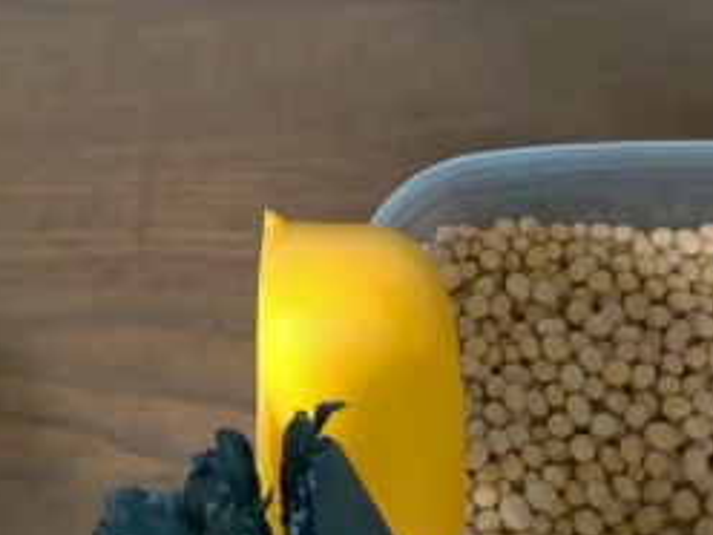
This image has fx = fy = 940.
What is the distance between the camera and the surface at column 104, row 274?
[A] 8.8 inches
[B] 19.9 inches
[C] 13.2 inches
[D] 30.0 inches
C
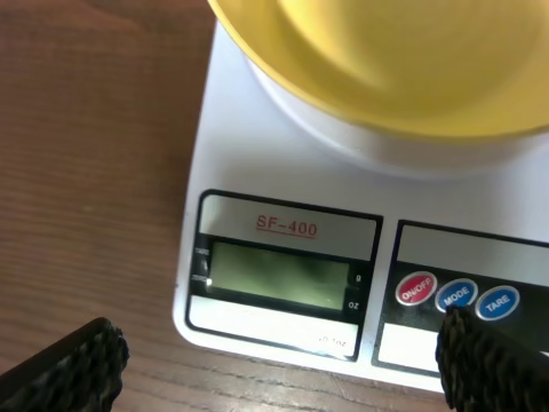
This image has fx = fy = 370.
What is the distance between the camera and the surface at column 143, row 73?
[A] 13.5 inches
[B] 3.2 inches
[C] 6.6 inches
C
